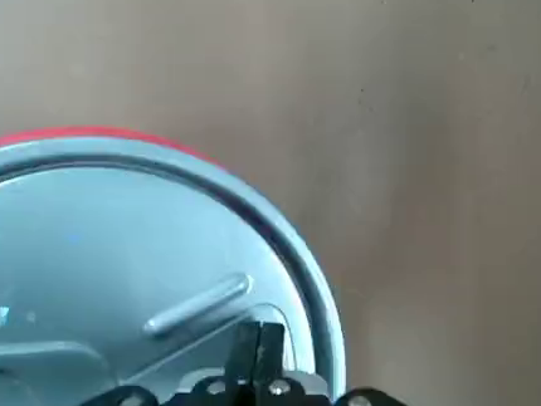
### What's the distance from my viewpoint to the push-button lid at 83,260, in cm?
14.1

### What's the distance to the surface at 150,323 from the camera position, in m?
0.148

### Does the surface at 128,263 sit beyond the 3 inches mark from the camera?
yep

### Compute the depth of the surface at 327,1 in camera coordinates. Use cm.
39.6

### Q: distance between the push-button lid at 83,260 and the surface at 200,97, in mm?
241

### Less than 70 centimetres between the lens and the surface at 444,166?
yep

